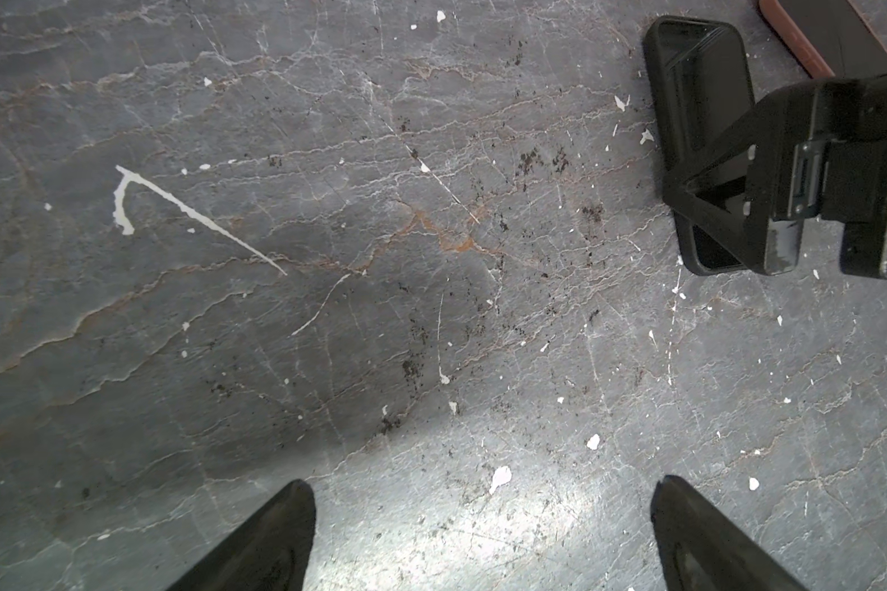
Are the gripper fingertips closer than 80 cm to the phone at (x=807, y=8)?
A) Yes
B) No
-> A
